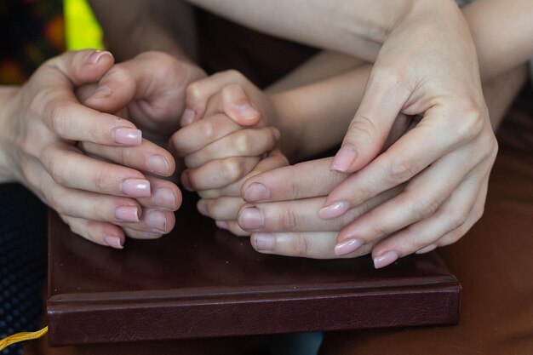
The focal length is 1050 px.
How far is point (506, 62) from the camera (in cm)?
75.5
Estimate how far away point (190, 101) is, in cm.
72.6
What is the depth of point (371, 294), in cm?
59.9
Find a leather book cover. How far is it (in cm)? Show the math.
Location: (227, 289)
Edge pixels: (50, 283), (459, 293)
Size in pixels = √((459 - 50)² + (293 - 283)²) = 409 px
Actual size ≈ 23.5 cm
Depth = focal length × actual size / size in pixels = 1050 × 23.5 / 409 = 60.3 cm
